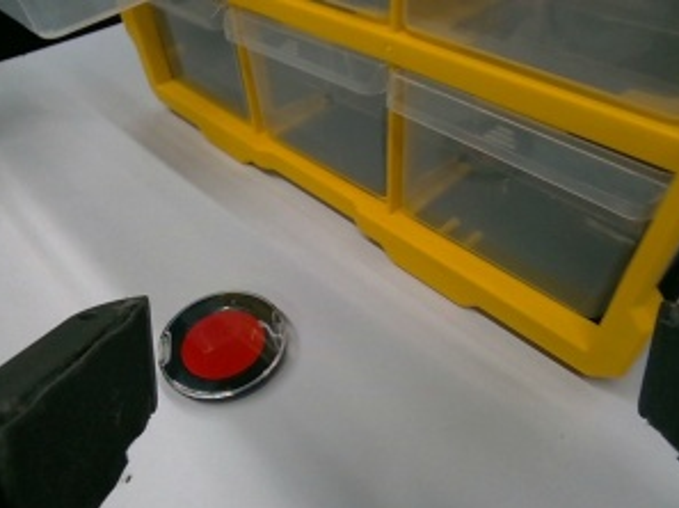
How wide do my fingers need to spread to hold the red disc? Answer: 40 millimetres
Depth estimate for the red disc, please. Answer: 239 millimetres
